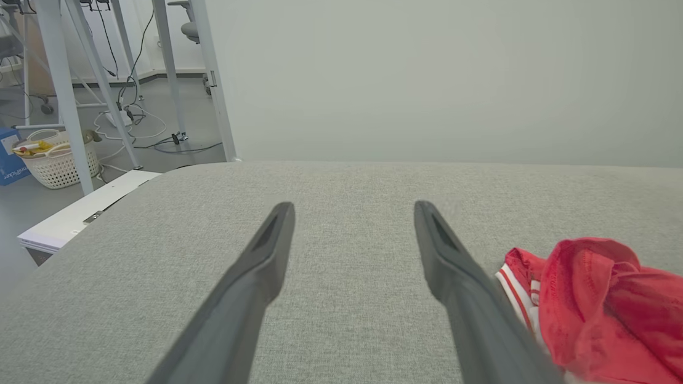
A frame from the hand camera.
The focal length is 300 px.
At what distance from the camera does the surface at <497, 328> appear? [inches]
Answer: 2.5 inches
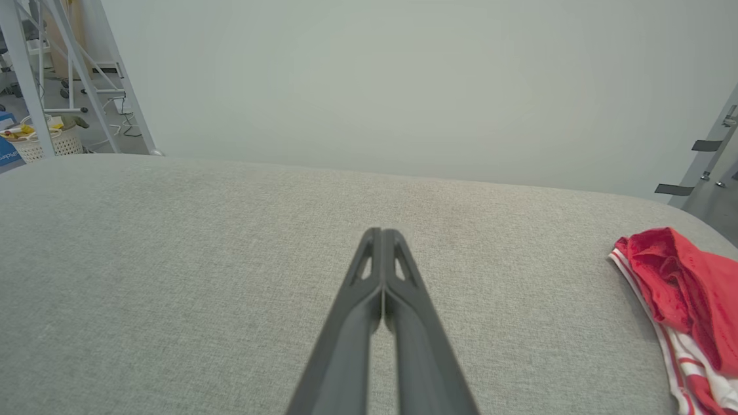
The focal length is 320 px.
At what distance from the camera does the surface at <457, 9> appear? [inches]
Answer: 20.4 inches
